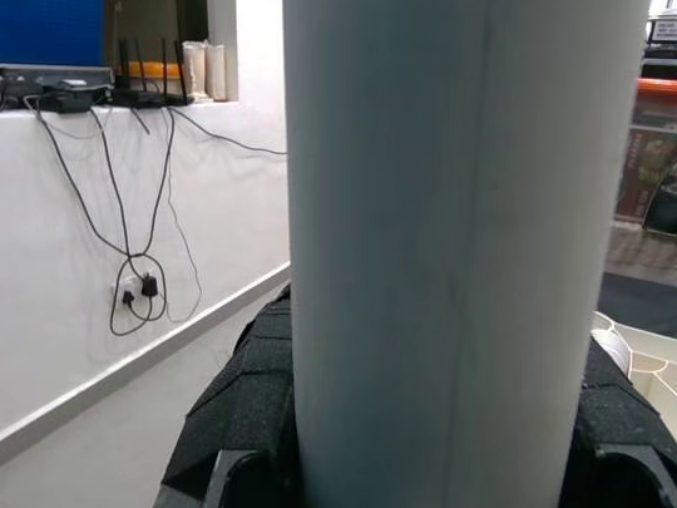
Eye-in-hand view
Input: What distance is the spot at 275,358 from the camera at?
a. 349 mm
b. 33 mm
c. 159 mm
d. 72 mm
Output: d. 72 mm
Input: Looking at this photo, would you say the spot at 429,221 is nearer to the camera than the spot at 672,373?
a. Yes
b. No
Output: a. Yes
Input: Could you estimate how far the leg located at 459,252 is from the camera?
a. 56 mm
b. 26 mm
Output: a. 56 mm
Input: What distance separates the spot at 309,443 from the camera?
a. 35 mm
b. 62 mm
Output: b. 62 mm
